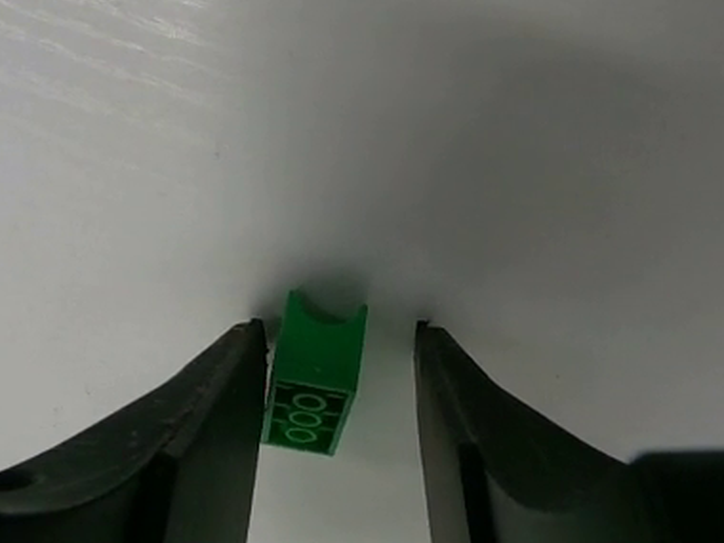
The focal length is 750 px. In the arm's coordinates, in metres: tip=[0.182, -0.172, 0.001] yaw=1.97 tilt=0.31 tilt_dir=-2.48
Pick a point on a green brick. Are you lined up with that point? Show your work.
Green brick: pixel (311, 378)
Going straight down, the gripper lands at: (339, 345)
Offset right in the picture ≈ -0.003 m
Offset up in the picture ≈ 0.005 m (as if seen from straight overhead; perspective puts the point's pixel below the landing spot)
Picture right, in the arm's axes = (cos(yaw), sin(yaw)) = (cos(1.97), sin(1.97)) = (-0.389, 0.921)
Picture up, in the arm's axes = (-sin(yaw), cos(yaw)) = (-0.921, -0.389)
Move = offset right × picture right + offset up × picture up = -0.003 × (-0.389, 0.921) + 0.005 × (-0.921, -0.389) = (-0.003, -0.005) m
Goal = tip + move = (0.182, -0.172) + (-0.003, -0.005) = (0.179, -0.177) m
Distance to move = √((-0.003)² + (-0.005)²) = 0.006 m
Lined up (within 0.02 m)? 0.006 < 0.02, so yes
